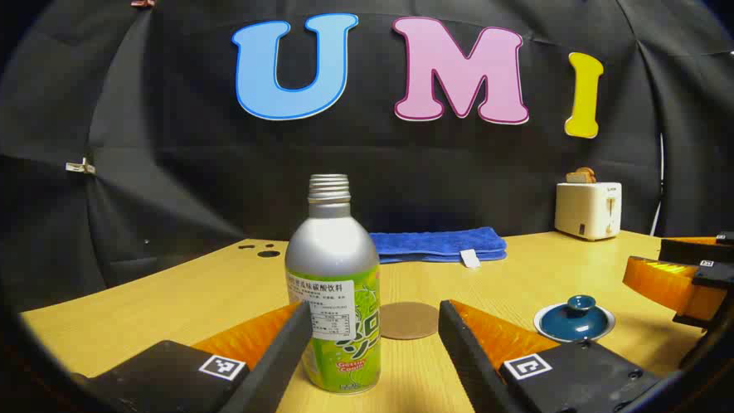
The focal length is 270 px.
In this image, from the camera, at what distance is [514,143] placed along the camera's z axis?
567 millimetres

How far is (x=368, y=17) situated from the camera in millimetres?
482

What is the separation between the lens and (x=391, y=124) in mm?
560

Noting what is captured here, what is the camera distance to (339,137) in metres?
0.569

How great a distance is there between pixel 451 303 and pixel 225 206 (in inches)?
25.14

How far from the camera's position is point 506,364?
7.2cm

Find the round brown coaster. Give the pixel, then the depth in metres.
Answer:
[410, 321], 0.296 metres

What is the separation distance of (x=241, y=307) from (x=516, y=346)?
351mm

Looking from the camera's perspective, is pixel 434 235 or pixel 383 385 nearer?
pixel 383 385

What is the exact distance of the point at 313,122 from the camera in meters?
0.560

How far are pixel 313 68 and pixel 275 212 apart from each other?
402mm

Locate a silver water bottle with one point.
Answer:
(335, 286)

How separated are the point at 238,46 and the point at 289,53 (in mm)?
157

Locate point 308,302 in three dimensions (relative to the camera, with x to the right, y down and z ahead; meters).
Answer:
(-0.037, 0.070, 0.156)

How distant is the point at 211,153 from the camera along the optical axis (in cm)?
58.2

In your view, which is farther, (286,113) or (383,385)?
(286,113)

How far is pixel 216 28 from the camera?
18.99 inches

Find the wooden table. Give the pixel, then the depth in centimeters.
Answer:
[177, 296], 32.2 centimeters

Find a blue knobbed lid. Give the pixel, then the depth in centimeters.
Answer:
(575, 319), 15.5 centimeters

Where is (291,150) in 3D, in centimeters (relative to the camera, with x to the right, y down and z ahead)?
(-17.5, -14.4, 58.1)
